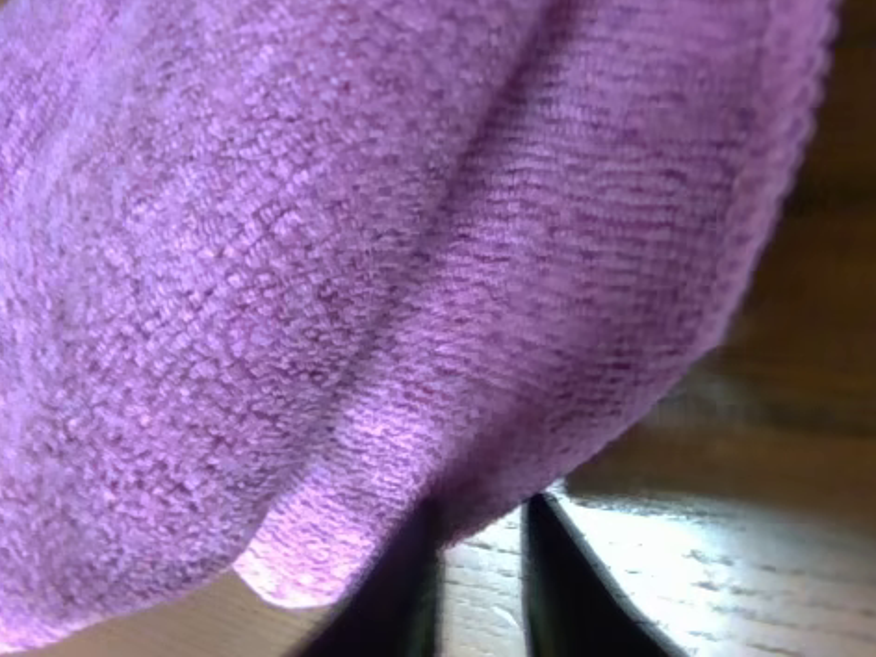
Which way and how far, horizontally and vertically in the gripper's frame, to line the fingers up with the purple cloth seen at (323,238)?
The gripper should go 2.1cm to the left and 4.7cm up.
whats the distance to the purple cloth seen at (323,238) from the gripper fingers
5.2cm away.
